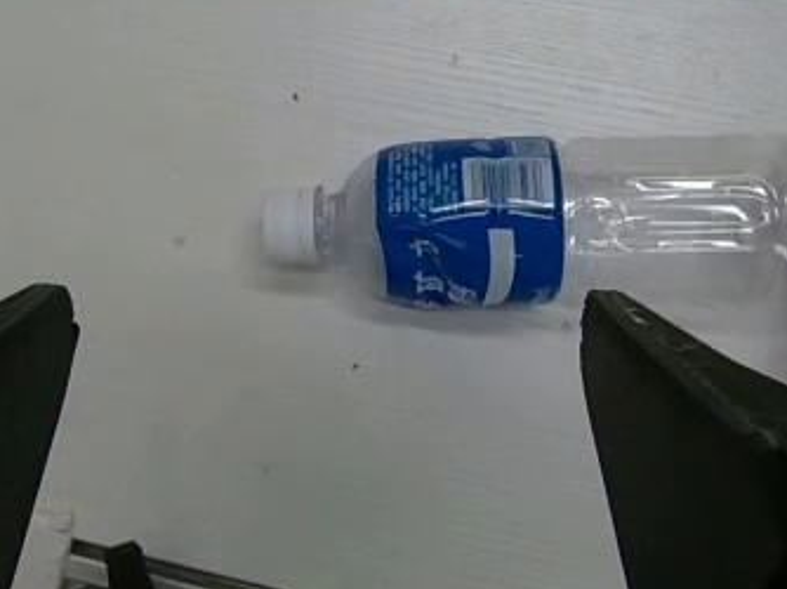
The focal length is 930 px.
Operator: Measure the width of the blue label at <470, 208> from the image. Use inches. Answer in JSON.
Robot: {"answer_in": 2.7}
